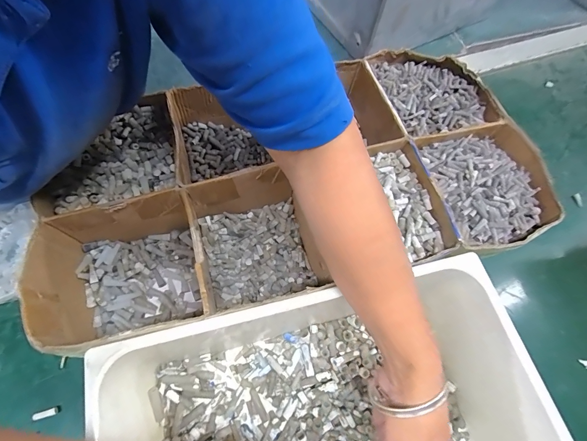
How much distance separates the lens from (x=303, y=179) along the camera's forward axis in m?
0.243

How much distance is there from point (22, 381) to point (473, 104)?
0.617m

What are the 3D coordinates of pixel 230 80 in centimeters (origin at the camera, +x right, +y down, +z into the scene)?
(-3.9, -8.7, 19.0)

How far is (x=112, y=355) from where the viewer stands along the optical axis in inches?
9.99

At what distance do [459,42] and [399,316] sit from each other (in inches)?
22.46

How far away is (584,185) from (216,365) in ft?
1.921

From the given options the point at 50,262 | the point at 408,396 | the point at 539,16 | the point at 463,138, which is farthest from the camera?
the point at 539,16

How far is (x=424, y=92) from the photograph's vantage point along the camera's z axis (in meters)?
0.410

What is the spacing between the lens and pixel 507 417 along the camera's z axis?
0.306 m

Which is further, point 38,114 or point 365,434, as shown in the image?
point 365,434

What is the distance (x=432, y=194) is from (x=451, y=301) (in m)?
0.114

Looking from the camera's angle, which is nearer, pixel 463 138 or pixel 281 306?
pixel 281 306

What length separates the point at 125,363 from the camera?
0.278 m

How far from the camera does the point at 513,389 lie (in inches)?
11.63

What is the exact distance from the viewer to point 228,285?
1.162 ft

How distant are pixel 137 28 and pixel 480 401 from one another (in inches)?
17.28

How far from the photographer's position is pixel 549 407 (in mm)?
266

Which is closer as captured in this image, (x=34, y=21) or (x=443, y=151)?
(x=34, y=21)

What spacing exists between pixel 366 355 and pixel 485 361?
114 mm

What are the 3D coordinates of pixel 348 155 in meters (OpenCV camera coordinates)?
(0.039, -0.047, 0.226)

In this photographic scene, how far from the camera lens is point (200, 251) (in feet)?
0.924

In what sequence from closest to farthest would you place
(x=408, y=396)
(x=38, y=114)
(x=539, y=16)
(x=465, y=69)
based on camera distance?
(x=38, y=114) < (x=408, y=396) < (x=465, y=69) < (x=539, y=16)

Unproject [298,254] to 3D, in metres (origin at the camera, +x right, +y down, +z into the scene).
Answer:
(0.006, 0.042, 0.388)
